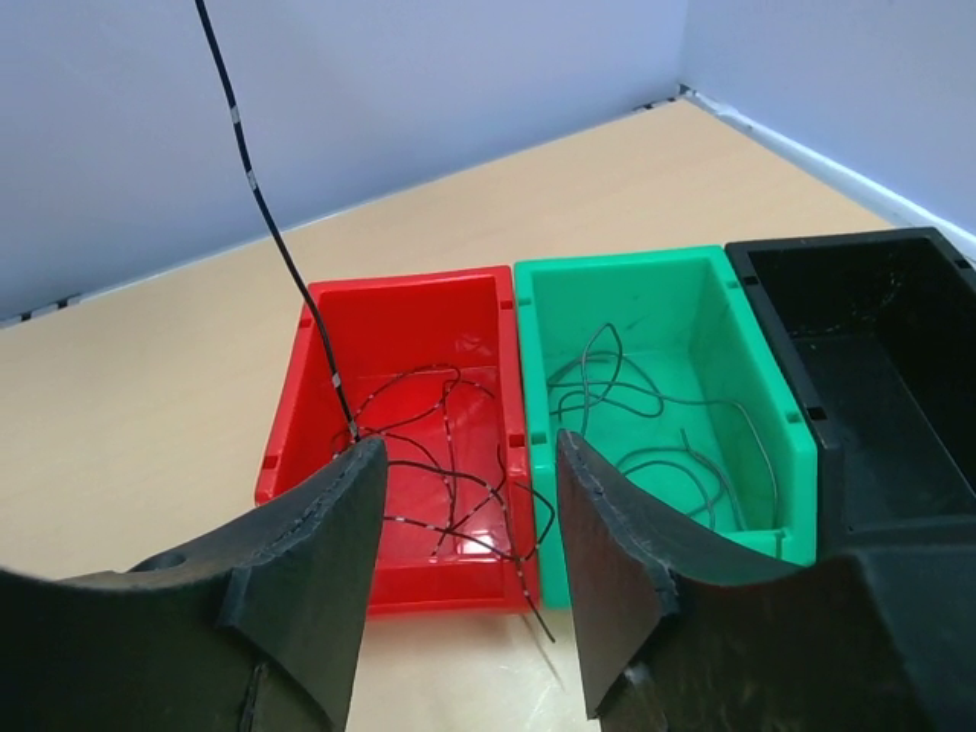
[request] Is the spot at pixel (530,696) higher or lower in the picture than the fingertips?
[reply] In the picture, the spot at pixel (530,696) appears lower than the fingertips.
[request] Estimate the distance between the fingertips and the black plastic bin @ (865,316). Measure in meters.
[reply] I'd put it at 0.336 m.
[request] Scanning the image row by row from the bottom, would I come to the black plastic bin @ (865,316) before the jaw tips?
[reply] No.
